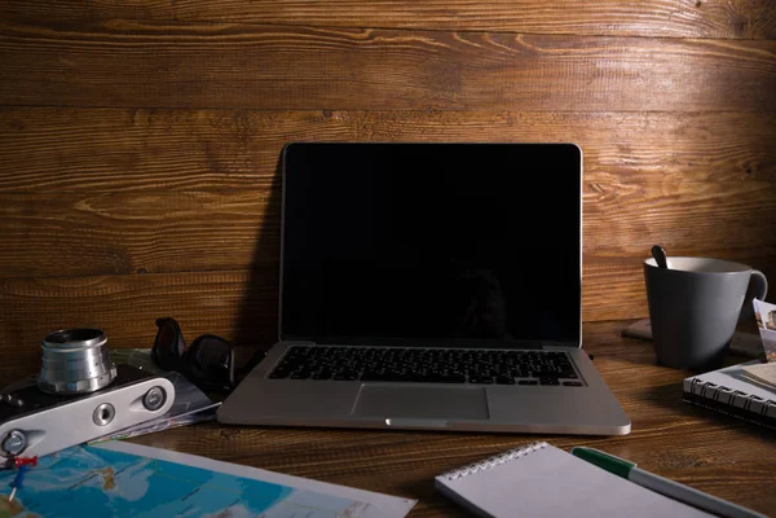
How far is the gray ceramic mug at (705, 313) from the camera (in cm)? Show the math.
Edges: (645, 287), (768, 287)
Real span ≈ 16.2 cm
Span in pixels = 768 − 645 = 123 px
Focal length ≈ 670 px
Distance from the camera = focal length × real span ÷ span in pixels = 670 × 16.2 ÷ 123 = 88.2 cm
